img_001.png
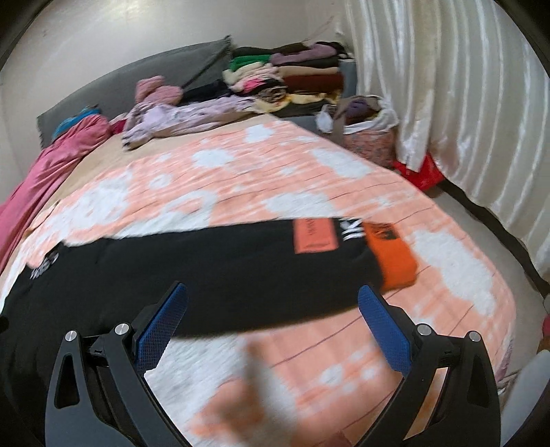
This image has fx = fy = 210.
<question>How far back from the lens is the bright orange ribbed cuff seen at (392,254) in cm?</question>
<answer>18.9 centimeters, roughly.</answer>
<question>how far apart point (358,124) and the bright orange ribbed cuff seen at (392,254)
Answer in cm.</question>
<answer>That's roughly 124.9 centimeters.</answer>
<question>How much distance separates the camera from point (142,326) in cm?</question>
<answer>Looks like 6.7 centimeters.</answer>
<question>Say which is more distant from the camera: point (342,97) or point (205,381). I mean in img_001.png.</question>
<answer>My answer is point (342,97).</answer>
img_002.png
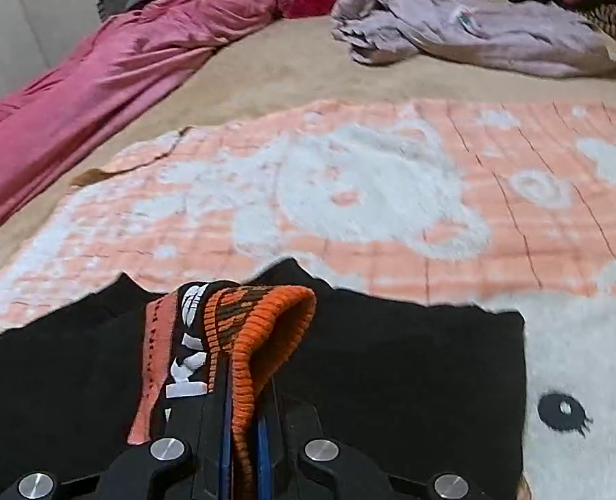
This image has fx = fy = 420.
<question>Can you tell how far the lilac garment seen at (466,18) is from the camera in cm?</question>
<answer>76.8 centimeters.</answer>
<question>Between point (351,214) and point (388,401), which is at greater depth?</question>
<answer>The more distant is point (351,214).</answer>
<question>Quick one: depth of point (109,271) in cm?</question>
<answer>About 35.9 centimeters from the camera.</answer>
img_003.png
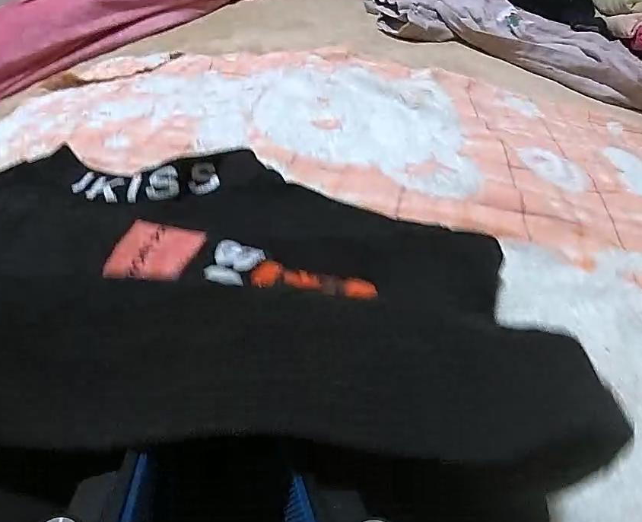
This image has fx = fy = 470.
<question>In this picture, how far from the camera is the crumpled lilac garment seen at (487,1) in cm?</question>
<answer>Roughly 80.1 centimeters.</answer>
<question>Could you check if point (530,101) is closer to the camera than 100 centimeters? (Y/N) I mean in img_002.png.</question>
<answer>Y</answer>
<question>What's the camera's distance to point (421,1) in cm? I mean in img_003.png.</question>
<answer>Looks like 77.7 centimeters.</answer>
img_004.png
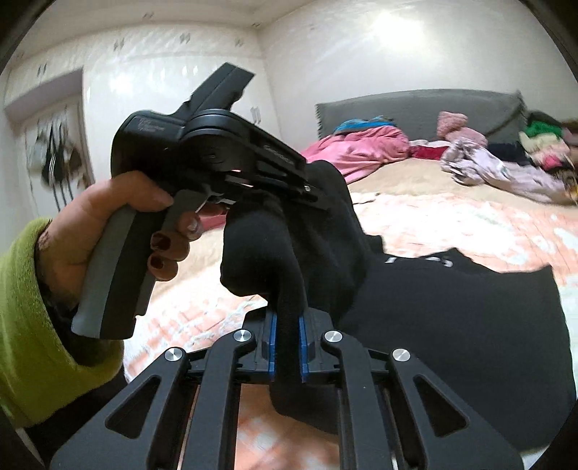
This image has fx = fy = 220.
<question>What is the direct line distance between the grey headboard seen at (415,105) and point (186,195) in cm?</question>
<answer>Close to 212.0 centimeters.</answer>
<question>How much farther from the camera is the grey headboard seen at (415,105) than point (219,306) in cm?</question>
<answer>That's about 116.3 centimeters.</answer>
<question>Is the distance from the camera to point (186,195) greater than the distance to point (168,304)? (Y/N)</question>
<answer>N</answer>
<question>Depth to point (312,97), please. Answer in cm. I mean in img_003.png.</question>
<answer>Roughly 43.0 centimeters.</answer>
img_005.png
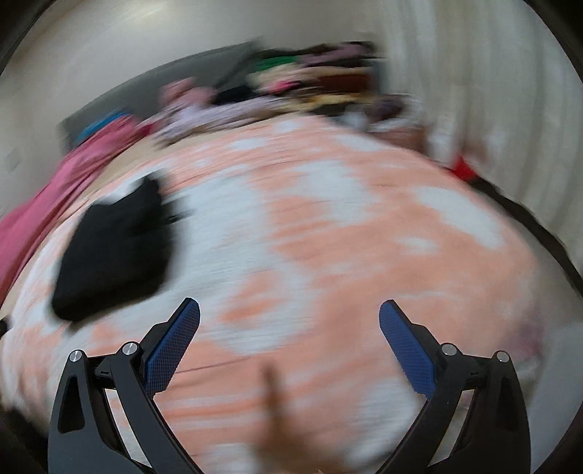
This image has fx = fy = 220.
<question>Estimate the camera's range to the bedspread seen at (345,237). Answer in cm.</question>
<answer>Roughly 23.1 centimeters.</answer>
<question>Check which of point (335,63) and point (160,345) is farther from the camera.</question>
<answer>My answer is point (335,63).</answer>
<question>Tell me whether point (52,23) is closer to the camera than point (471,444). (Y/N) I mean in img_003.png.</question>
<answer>N</answer>
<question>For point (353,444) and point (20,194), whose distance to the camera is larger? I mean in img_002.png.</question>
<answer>Point (20,194) is more distant.</answer>
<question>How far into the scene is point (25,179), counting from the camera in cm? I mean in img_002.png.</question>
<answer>Close to 58.9 centimeters.</answer>
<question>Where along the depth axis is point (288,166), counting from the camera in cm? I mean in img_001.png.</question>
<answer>I'd estimate 37.3 centimeters.</answer>
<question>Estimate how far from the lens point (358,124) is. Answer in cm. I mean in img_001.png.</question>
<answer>115.2 centimeters, roughly.</answer>
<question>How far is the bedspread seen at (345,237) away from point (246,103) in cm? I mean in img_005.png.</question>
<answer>Approximately 124.8 centimeters.</answer>
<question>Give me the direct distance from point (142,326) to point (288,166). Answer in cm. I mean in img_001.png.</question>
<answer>My estimate is 35.0 centimeters.</answer>
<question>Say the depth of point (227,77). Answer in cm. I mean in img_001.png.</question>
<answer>Looks like 148.4 centimeters.</answer>
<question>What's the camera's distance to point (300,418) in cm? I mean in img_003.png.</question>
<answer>Somewhere near 9.8 centimeters.</answer>
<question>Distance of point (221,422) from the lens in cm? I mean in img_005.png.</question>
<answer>About 11.6 centimeters.</answer>
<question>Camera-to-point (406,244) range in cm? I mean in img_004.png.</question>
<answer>It's roughly 33.5 centimeters from the lens.</answer>
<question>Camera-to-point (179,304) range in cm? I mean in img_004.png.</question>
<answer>I'd estimate 30.5 centimeters.</answer>
